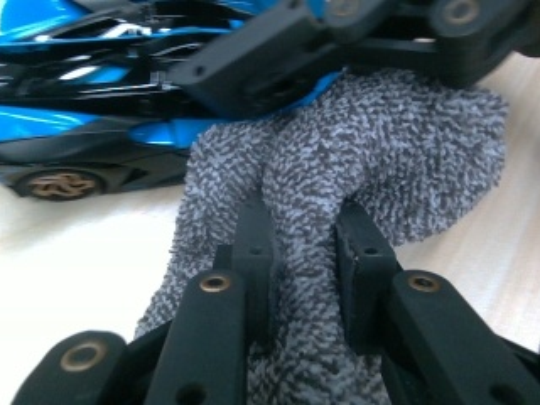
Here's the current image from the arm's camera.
closest to lens, the spot at pixel (488, 117) or the spot at pixel (120, 292): The spot at pixel (488, 117).
the glossy blue-and-black toy race car @ (58, 108) z-depth: 10.1 cm.
camera range to the spot at pixel (269, 307): 6.8 cm.
camera-to-grey knitted fuzzy cloth @ (378, 159) distance: 8.3 cm.
